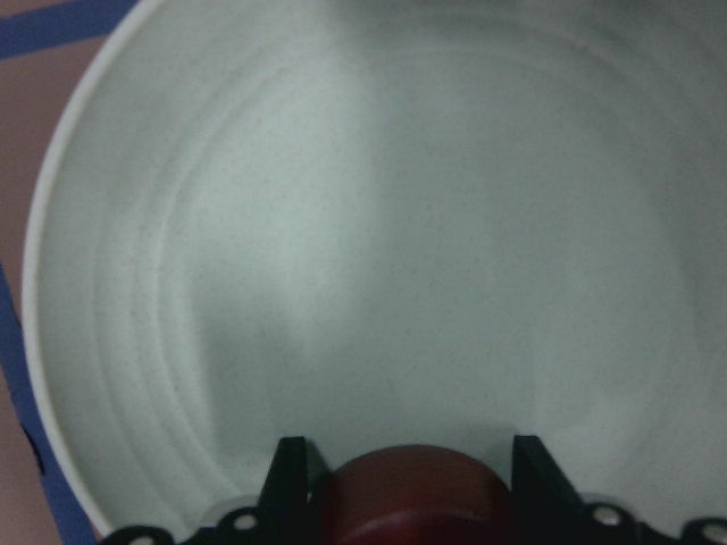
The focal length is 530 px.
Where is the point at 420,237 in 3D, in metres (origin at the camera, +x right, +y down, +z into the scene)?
(0.014, -0.009, 0.140)

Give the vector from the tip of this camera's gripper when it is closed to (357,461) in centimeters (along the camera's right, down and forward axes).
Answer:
(-1.5, -0.8, -2.0)

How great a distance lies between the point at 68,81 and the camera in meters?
0.14

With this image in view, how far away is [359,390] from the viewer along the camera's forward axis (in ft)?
0.48

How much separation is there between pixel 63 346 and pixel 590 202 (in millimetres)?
137

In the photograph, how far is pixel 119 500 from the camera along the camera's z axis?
133 millimetres

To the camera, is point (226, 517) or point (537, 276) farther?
point (537, 276)

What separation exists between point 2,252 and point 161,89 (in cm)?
6.9

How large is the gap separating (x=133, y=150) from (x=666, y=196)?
13.4 cm

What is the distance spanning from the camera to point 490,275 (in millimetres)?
142

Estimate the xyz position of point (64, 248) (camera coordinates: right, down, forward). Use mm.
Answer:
(-70, -5, 121)

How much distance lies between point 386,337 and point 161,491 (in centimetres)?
7.3

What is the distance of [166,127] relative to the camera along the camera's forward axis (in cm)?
12.5

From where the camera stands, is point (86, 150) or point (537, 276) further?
point (537, 276)

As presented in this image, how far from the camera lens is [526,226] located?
140mm

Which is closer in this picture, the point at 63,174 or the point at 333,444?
the point at 63,174

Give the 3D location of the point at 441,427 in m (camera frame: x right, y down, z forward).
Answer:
(0.021, 0.044, 0.149)

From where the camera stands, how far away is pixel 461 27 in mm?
129

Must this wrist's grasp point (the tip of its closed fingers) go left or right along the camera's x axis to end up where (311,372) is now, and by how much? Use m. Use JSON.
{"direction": "left", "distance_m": 0.028}

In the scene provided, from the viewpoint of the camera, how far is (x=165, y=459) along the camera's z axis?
14.2cm

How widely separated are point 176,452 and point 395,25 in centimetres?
12.5

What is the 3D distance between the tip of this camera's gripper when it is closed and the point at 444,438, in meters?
0.02

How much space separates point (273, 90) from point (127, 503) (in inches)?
4.38

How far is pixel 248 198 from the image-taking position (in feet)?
0.45
